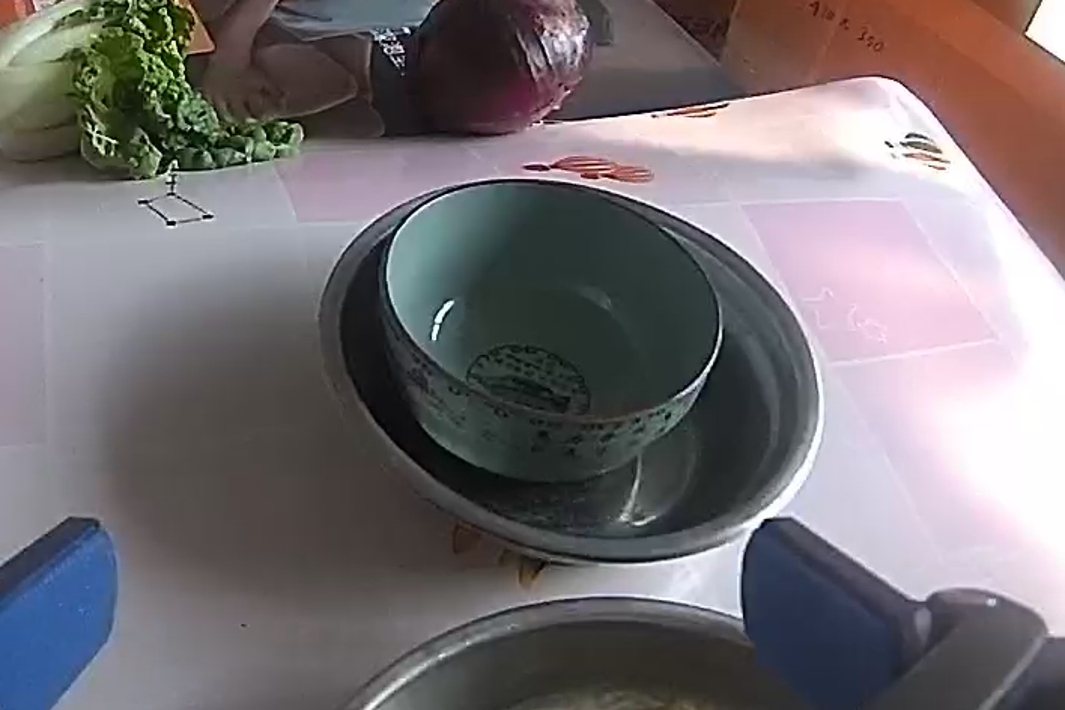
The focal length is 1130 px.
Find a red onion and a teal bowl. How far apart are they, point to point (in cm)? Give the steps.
Red onion: pixel (510, 68), depth ≈ 56.8 cm
Teal bowl: pixel (548, 334), depth ≈ 41.7 cm
Offset across the image ≈ 12.8 cm
Depth offset = 56.8 - 41.7 = 15.1 cm
Distance = √(offset across the image² + depth offset²) = √(12.8² + 15.1²) = 19.8 cm
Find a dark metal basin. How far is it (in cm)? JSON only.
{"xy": [736, 467], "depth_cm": 35.0}
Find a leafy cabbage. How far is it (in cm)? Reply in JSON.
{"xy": [119, 83], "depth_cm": 51.2}
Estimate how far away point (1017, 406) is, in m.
0.442
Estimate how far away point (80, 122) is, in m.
0.515
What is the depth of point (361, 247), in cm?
38.6
